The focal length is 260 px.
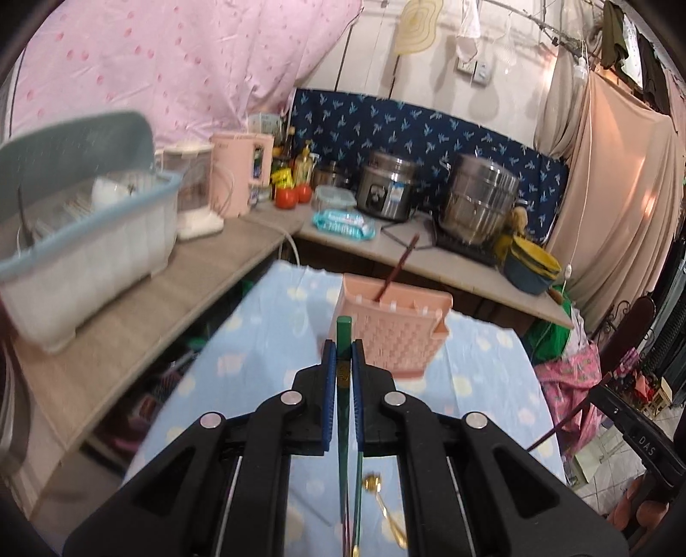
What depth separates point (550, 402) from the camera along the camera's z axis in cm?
71.7

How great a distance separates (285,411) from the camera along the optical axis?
0.068 m

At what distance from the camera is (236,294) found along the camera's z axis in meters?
0.525

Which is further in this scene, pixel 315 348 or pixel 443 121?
pixel 443 121

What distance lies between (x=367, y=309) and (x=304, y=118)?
48.00 inches

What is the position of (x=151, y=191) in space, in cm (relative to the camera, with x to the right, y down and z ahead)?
(-30.5, -13.8, 32.1)

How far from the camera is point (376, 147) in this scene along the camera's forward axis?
1.161 m

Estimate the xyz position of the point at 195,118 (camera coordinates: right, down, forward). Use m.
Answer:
(-0.463, -0.498, 0.617)

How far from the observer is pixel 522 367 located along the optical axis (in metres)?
0.507

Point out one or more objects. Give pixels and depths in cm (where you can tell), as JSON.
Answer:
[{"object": "green chopstick", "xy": [344, 338], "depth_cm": 11.7}, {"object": "pink perforated utensil basket", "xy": [392, 330], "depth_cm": 36.2}, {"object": "gold spoon", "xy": [381, 505]}, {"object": "wooden counter", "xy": [141, 308], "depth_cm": 34.7}, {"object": "grey dish rack", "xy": [85, 223]}]

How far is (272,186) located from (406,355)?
2.649ft

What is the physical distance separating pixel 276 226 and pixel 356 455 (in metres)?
0.604

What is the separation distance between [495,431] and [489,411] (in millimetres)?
458

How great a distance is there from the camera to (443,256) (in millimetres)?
889

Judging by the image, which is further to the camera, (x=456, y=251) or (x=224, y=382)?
(x=456, y=251)

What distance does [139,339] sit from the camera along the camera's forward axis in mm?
299

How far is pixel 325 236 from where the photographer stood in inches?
31.43

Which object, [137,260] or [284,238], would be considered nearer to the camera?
[137,260]
